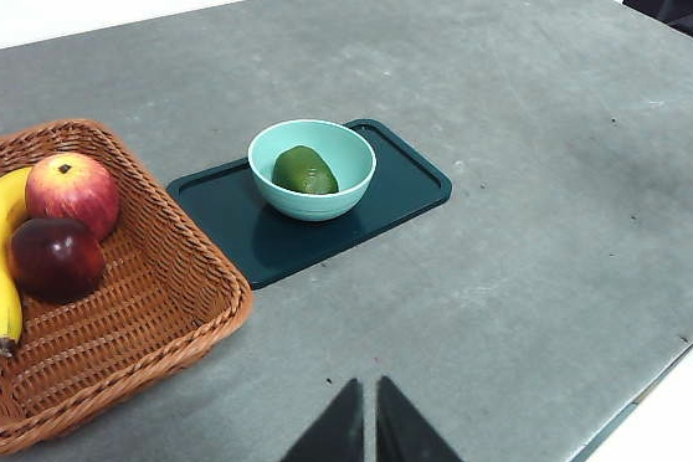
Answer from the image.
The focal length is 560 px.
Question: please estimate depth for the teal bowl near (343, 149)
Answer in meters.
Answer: 0.57

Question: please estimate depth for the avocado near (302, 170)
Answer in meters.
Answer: 0.53

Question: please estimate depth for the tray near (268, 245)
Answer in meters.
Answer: 0.53

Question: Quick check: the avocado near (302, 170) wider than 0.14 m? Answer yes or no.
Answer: no

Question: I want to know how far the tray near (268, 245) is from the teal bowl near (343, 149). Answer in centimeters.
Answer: 13

